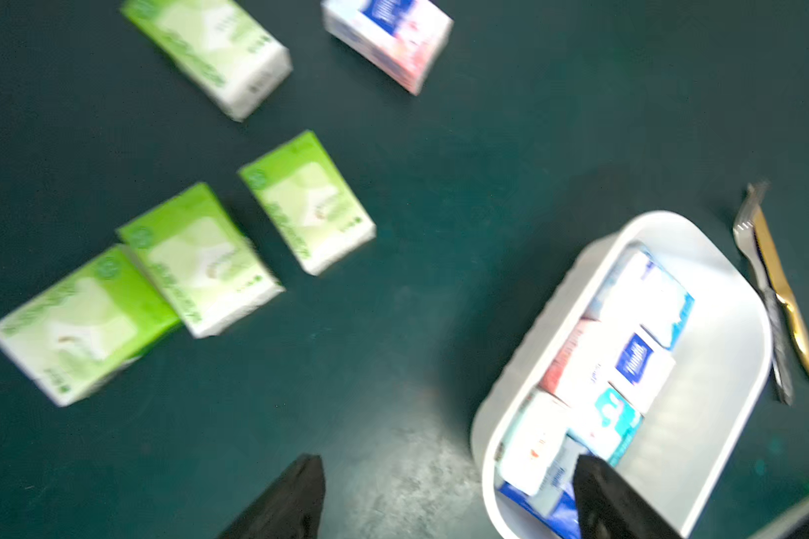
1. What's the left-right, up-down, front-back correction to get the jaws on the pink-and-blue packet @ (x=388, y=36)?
left 0.042 meters, then up 0.130 meters, then forward 0.216 meters
